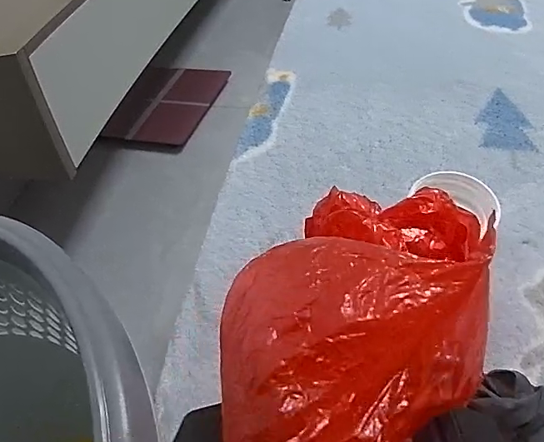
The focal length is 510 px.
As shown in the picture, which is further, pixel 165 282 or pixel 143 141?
pixel 143 141

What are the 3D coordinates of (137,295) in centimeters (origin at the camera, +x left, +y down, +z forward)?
(20.6, 11.0, 75.2)

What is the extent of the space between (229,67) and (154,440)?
1.06 m

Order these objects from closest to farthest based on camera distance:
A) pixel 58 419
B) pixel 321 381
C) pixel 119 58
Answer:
pixel 321 381 → pixel 58 419 → pixel 119 58

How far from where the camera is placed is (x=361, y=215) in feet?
0.46

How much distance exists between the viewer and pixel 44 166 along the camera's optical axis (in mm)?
648

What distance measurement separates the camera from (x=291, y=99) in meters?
0.28

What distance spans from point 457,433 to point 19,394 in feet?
1.05

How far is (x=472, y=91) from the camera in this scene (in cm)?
27.5

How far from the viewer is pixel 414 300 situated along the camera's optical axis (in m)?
0.09

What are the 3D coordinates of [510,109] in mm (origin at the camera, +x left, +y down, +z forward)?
(-133, -65, 263)

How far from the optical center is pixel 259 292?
100 mm

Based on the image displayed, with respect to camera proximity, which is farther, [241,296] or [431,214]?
[431,214]

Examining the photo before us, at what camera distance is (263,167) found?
248 millimetres

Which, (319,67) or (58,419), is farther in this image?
(58,419)

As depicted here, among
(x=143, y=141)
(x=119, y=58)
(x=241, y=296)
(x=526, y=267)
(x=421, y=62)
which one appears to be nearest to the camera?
(x=241, y=296)

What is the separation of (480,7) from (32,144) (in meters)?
0.55

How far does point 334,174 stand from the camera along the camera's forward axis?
0.24m

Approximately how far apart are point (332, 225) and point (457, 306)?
5.7 cm

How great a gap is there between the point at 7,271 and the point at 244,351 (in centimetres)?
18.3

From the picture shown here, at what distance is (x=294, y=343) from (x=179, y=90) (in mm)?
1053

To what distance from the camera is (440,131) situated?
0.26 metres

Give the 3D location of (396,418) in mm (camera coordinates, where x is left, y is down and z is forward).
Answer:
(-22, 35, 85)
